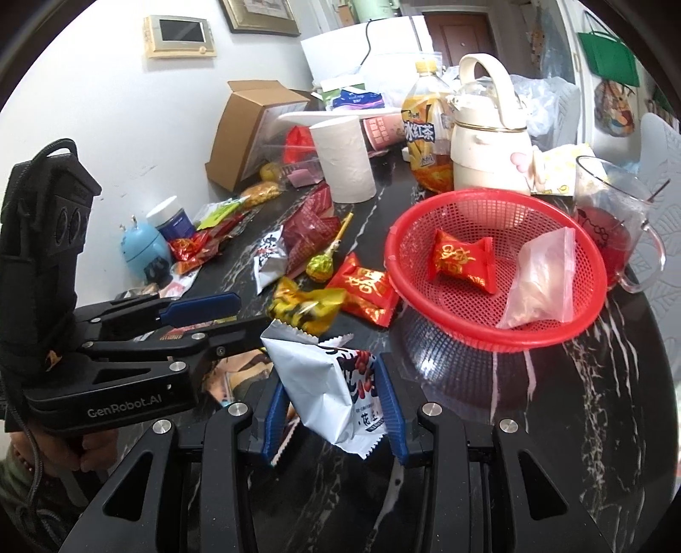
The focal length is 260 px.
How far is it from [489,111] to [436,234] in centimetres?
13.7

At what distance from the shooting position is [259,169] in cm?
58.5

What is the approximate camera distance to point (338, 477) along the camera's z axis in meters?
0.136

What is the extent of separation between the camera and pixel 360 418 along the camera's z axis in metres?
0.107

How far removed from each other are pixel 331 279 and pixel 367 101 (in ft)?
1.704

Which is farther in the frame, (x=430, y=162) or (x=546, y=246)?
(x=430, y=162)

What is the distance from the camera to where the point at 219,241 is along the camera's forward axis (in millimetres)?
388

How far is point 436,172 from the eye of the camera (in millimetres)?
318

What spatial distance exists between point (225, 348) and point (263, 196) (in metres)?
0.445

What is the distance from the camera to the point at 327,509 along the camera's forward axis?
0.395ft

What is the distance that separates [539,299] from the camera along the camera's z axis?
14.4cm

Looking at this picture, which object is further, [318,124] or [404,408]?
[318,124]

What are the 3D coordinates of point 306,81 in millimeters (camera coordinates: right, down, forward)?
(-131, -952, 911)

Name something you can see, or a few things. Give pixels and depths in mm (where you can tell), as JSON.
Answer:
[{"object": "clear zip bag", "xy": [543, 277]}, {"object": "white snack packet", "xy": [330, 391], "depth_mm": 98}, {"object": "red candy packet", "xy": [462, 260], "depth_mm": 200}, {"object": "red mesh basket", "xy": [494, 336]}]

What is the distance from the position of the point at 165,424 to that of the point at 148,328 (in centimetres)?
11.0

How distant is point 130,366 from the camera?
77mm

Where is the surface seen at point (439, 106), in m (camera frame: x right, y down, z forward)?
(0.131, -0.229, 0.249)

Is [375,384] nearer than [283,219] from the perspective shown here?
Yes
